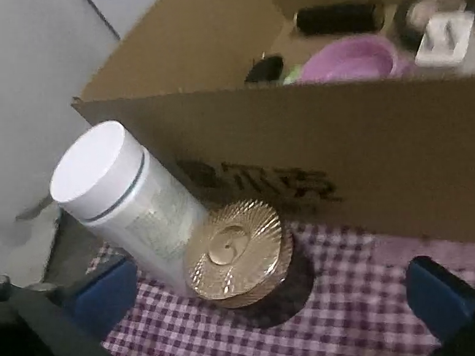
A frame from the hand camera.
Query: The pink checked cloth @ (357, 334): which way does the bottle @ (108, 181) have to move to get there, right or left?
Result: right
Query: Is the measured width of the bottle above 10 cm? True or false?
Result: false
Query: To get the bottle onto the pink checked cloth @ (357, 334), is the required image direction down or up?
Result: down
